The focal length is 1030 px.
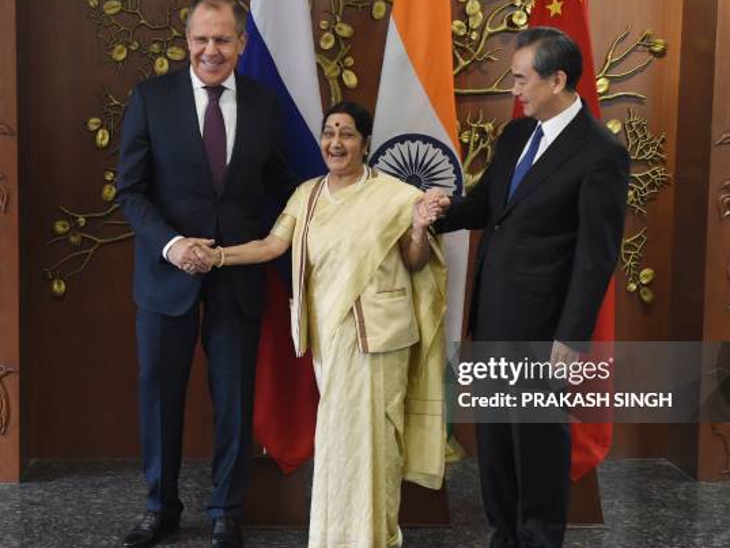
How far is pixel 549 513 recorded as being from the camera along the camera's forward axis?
287cm

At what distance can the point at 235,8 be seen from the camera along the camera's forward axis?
3.00 meters

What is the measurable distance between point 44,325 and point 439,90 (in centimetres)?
180

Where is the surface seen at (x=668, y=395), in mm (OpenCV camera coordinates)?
(1248, 498, 4257)

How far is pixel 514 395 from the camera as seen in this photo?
9.32ft

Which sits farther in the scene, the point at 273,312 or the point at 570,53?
the point at 273,312

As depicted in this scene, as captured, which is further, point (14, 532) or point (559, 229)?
point (14, 532)

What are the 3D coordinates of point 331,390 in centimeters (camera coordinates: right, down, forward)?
(-10, 33, 293)

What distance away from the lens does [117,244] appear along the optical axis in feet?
13.2

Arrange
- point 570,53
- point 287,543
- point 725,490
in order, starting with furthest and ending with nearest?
point 725,490 → point 287,543 → point 570,53

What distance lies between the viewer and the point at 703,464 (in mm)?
3930

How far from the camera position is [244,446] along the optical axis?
10.4ft

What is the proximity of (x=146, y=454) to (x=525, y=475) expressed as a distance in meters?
1.17

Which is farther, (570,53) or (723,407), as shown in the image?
(723,407)

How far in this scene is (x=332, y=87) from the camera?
396 centimetres

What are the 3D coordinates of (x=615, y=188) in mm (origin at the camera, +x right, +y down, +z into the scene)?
(643, -220, 2662)

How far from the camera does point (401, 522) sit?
11.1 ft

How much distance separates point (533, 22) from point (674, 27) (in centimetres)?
81

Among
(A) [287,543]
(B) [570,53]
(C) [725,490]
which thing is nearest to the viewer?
(B) [570,53]

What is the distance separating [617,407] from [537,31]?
1.82 m

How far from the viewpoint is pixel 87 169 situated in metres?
3.97

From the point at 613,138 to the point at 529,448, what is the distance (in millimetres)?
863

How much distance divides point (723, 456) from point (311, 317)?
6.09 ft
